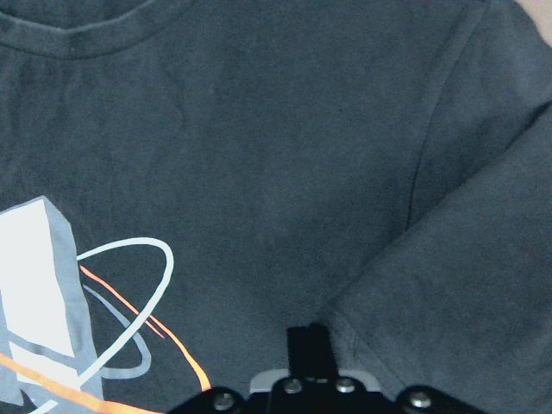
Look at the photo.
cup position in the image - not in frame
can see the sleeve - yes
